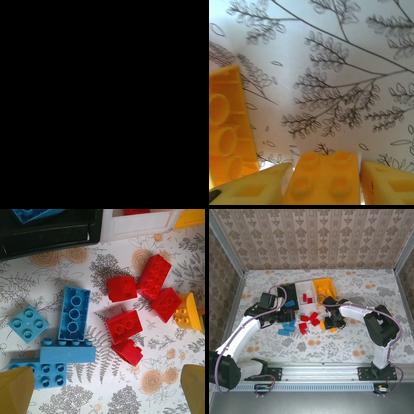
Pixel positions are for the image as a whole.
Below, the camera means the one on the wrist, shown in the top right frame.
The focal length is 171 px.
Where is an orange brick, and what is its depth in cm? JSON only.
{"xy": [324, 182], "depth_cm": 7.3}
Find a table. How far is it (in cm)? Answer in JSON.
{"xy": [380, 52], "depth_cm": 6.9}
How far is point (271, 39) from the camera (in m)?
0.072
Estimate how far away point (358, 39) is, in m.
0.068
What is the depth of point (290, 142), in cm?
9.2
